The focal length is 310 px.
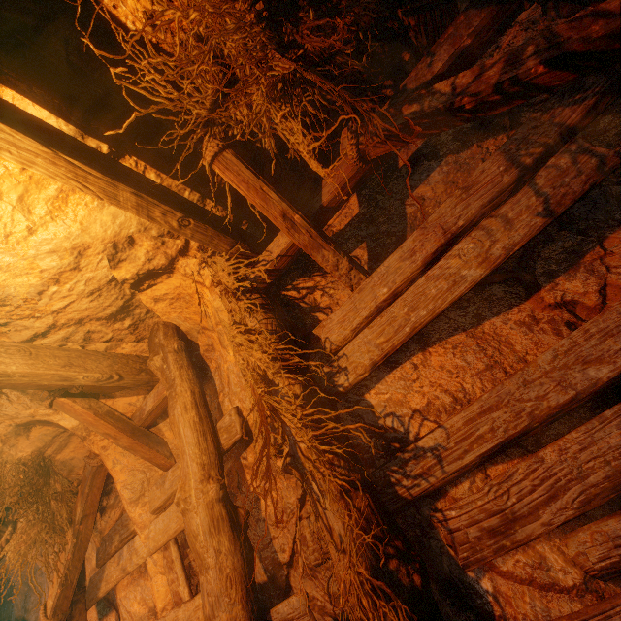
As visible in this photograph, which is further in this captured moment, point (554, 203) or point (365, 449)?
point (365, 449)

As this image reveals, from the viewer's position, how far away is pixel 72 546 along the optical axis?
121 inches

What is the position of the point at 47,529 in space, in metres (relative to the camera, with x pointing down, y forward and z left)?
(2.13, 3.03, 2.57)

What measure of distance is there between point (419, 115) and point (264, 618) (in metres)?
3.08

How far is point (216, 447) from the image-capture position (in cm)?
249

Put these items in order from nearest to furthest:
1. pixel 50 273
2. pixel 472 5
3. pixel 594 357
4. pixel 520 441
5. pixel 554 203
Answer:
pixel 594 357, pixel 520 441, pixel 554 203, pixel 472 5, pixel 50 273

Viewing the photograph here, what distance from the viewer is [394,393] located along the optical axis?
1951 mm

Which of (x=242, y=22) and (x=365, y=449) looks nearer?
(x=242, y=22)

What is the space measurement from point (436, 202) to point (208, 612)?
317 cm

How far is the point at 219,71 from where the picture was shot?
5.92ft

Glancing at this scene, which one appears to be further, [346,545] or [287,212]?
[287,212]

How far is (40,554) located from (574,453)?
643 cm

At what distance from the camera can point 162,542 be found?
2768 mm

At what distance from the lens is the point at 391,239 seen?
8.36 feet

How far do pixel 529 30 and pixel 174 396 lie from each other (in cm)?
382

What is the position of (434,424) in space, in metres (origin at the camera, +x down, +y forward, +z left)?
(0.64, 1.75, -0.70)

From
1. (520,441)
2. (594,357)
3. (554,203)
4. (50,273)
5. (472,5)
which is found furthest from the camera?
(50,273)

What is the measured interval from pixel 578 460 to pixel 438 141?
2280 mm

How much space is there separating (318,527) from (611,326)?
5.36 feet

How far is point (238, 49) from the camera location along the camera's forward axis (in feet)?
5.67

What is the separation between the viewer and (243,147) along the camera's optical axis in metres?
2.27

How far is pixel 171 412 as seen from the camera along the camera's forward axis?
2623 mm

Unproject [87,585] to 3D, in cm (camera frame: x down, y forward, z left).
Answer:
(298, 336, 241)
